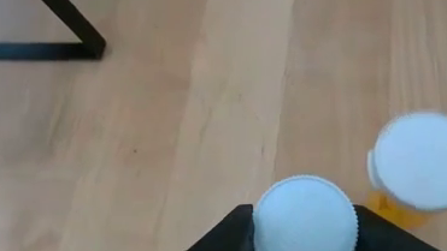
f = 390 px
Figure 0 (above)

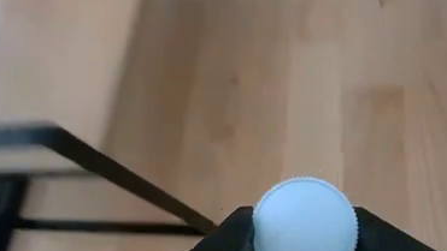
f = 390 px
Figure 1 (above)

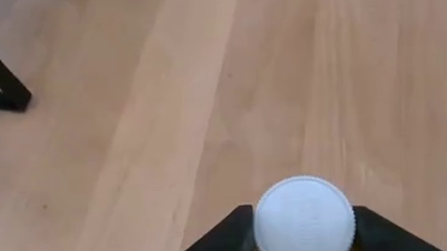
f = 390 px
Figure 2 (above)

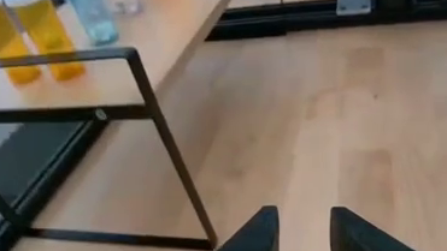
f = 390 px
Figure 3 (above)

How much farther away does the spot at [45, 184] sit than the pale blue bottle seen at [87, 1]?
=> 0.107 meters
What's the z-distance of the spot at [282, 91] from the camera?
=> 0.490 meters
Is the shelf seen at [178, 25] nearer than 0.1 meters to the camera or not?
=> no
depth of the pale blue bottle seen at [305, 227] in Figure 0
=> 0.088 meters
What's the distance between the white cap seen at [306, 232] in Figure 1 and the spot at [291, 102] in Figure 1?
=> 0.257 meters
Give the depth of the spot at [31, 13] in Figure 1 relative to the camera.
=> 0.258 meters
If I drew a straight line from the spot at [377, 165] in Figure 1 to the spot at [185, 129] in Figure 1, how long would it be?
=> 0.171 meters
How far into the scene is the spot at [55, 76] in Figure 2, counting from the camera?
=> 0.226 meters
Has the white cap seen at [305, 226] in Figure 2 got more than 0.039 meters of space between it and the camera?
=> yes
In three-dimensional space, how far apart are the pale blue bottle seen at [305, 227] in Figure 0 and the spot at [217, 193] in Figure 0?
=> 0.083 meters
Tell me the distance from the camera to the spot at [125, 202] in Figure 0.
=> 0.177 meters
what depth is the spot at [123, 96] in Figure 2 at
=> 0.212 meters
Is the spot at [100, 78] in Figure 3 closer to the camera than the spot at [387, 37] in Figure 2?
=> no
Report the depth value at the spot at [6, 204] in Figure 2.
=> 0.186 meters
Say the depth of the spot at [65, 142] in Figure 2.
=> 0.201 meters
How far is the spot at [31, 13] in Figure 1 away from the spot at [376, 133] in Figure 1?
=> 0.251 meters
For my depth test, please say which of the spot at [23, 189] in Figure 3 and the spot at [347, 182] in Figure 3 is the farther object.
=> the spot at [23, 189] in Figure 3
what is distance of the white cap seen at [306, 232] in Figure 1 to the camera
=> 0.087 meters
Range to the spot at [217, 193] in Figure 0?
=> 0.167 meters
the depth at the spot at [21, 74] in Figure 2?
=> 0.230 meters
